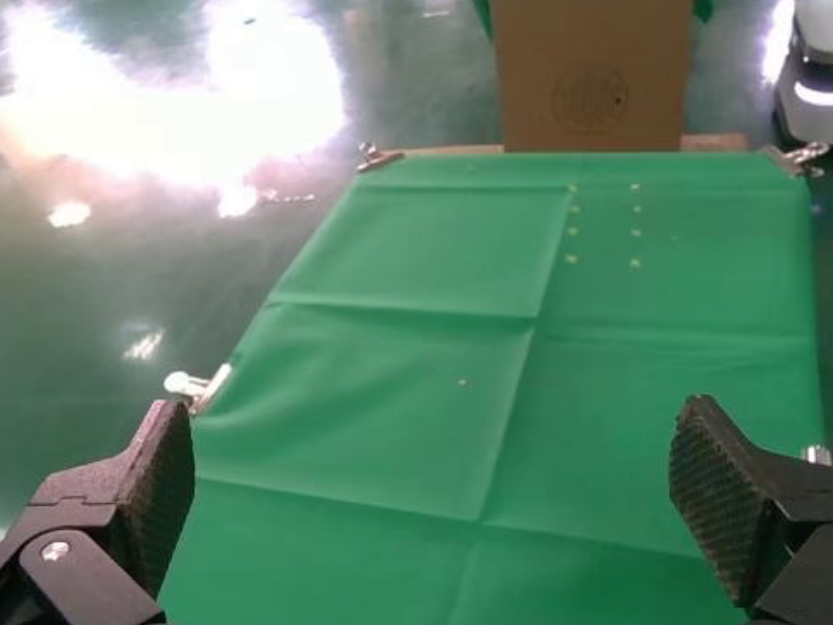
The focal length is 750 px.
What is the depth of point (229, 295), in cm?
205.5
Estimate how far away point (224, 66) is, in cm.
318.0
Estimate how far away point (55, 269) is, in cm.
223.9
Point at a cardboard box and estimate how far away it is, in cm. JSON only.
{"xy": [591, 16], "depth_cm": 139.3}
